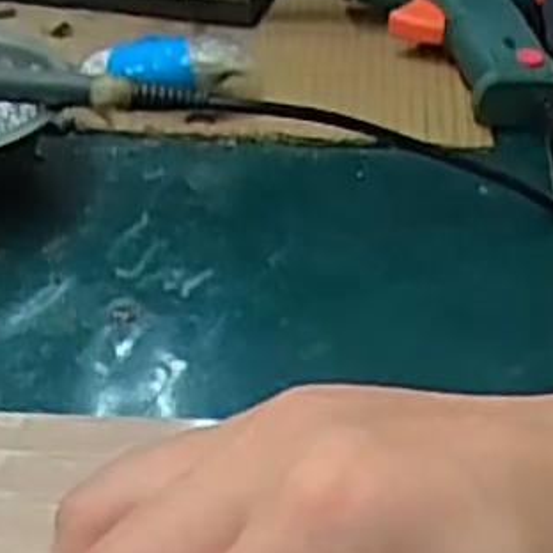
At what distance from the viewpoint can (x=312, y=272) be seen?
437 mm

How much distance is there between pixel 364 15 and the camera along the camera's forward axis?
620 mm

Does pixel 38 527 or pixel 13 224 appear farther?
pixel 13 224

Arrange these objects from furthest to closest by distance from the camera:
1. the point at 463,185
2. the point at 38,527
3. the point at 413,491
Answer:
1. the point at 463,185
2. the point at 38,527
3. the point at 413,491

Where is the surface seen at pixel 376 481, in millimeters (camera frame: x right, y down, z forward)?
(17, 34, 196)

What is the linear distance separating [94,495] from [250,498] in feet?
0.144

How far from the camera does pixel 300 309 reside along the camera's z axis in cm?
41.7

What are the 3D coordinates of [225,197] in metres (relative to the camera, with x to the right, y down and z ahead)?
(-0.020, -0.031, 0.477)

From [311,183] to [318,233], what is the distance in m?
0.039

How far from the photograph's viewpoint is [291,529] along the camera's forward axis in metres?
0.193

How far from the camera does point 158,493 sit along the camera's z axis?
0.226 m

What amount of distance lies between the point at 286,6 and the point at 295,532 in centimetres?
45.2

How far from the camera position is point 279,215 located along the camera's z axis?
470mm

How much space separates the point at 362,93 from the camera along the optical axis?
1.908ft

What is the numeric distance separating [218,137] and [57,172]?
0.233ft

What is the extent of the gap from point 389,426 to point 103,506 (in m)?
0.062

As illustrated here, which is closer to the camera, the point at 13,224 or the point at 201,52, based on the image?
the point at 13,224

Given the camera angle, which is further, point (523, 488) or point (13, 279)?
point (13, 279)

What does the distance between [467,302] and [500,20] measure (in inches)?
7.41

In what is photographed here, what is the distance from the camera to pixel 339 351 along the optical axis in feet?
1.333

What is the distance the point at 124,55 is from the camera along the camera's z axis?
517mm

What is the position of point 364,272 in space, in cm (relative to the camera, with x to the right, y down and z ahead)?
(3.3, -0.1, 44.3)

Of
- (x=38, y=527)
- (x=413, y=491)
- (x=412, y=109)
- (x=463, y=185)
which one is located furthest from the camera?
(x=412, y=109)
